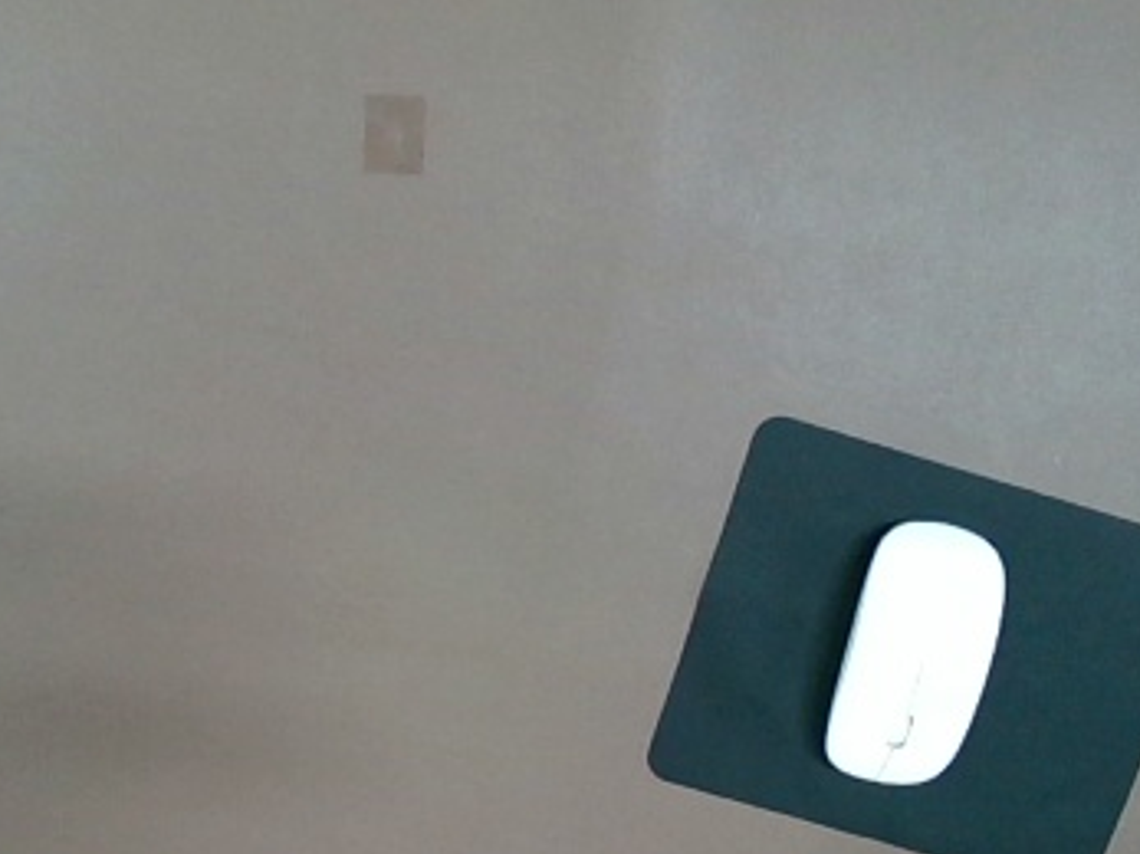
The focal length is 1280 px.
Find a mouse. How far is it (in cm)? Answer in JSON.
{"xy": [928, 619], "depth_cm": 51.9}
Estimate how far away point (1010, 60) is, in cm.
49.5
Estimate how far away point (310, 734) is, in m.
0.554
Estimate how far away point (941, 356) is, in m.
0.519
